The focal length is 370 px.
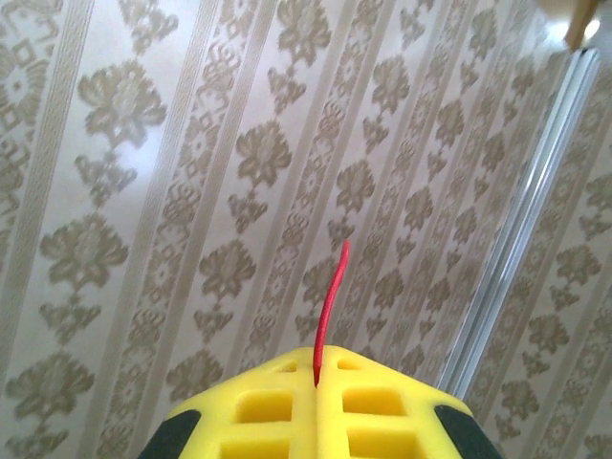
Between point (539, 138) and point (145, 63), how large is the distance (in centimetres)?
71.4

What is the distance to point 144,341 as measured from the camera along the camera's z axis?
1.264ft

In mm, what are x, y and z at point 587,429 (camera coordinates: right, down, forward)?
(453, 325, 601)

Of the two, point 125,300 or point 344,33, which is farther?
point 344,33

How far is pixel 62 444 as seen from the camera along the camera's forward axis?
1.205 ft

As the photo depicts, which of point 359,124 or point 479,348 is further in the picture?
point 479,348

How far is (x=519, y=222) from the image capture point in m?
0.720

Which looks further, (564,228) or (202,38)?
(564,228)

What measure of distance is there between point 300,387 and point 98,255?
0.326 meters

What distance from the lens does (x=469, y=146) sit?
0.600m

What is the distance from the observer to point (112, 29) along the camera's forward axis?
29.2 cm

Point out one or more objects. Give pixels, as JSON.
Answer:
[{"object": "single red cable", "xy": [332, 296]}]

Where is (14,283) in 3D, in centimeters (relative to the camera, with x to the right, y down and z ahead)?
(-24.5, 4.4, 30.6)

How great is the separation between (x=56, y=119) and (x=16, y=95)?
0.028m

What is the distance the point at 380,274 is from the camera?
568 mm

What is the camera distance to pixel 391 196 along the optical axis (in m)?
0.531

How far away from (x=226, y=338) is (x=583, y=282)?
60.9 cm

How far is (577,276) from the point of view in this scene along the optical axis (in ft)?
2.126
